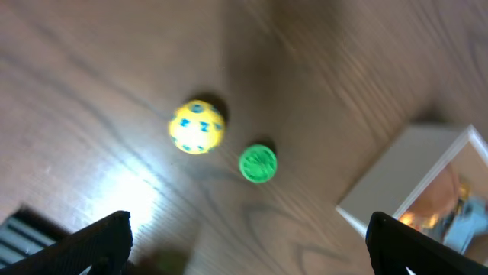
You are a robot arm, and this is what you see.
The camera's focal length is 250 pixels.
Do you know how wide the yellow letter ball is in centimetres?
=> around 6.3cm
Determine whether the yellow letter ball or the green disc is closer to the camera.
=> the yellow letter ball
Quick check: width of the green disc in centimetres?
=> around 5.1cm
